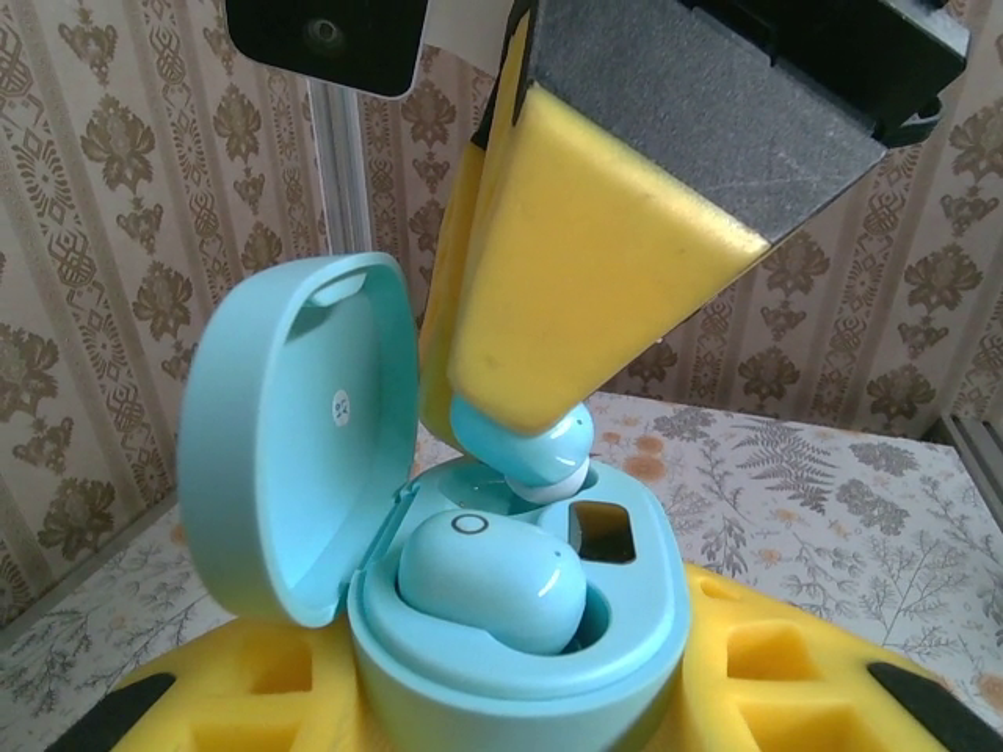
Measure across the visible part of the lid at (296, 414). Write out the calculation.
True size ≈ 4.3 cm
Endpoints: (289, 620), (303, 258)
Apparent size = √((303 - 289)² + (620 - 258)²) = 362 px
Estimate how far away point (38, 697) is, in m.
0.385
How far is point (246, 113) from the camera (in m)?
0.613
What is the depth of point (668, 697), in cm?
6.8
